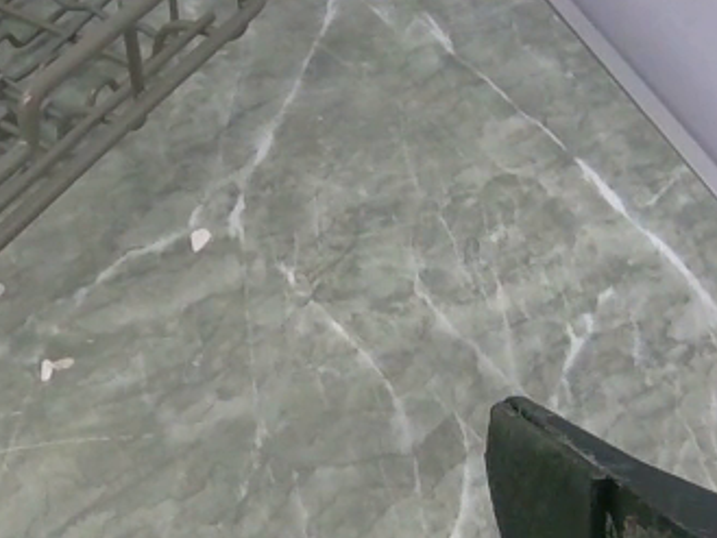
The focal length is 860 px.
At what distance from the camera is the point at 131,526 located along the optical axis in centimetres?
24.7

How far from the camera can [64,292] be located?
0.976 feet

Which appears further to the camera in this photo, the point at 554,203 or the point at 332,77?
the point at 332,77

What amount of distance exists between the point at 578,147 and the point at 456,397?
13.4cm

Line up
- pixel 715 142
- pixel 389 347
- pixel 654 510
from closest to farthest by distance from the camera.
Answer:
pixel 654 510 → pixel 389 347 → pixel 715 142

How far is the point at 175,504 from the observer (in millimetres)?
253

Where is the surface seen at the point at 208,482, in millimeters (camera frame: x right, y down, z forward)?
(-46, 66, 258)

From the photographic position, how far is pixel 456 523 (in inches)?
10.14

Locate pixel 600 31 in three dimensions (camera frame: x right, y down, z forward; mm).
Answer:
(124, -122, 463)

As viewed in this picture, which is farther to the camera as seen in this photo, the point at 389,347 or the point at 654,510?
the point at 389,347

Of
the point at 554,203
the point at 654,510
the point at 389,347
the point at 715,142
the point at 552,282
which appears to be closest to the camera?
the point at 654,510

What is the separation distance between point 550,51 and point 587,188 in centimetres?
8.4

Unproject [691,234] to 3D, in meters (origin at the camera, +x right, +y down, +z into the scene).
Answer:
(0.125, -0.013, 0.339)

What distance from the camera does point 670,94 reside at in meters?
0.43

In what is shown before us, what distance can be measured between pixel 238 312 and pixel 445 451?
0.09 metres

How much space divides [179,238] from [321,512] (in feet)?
0.39

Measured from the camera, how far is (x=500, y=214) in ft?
1.11

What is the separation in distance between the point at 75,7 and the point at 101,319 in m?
0.18

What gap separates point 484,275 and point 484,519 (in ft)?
0.31

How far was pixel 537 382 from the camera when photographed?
0.956 feet

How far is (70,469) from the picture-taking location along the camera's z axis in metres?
0.26

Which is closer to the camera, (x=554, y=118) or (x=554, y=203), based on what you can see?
(x=554, y=203)

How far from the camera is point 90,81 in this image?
368 mm
